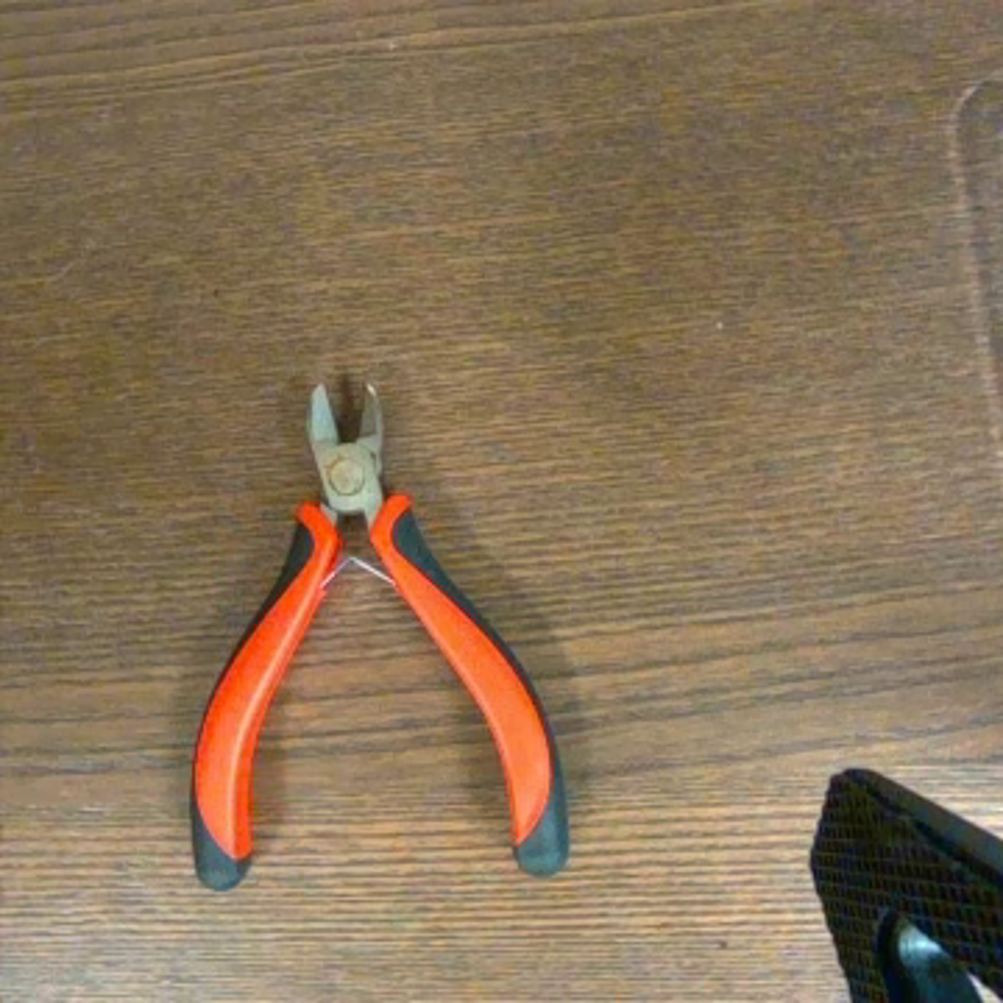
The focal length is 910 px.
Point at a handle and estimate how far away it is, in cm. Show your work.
Pixel: (488, 670)
Edges: (397, 494), (565, 861)
Span in pixels = sqrt((565 - 397)^2 + (861 - 494)^2) = 404 px
Actual span: about 8.1 cm
Distance from the camera = focal length * actual span / span in pixels = 910 * 8.1 / 404 = 18.2 cm
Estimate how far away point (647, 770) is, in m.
0.186
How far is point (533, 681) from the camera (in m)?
0.192
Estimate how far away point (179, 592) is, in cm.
20.5
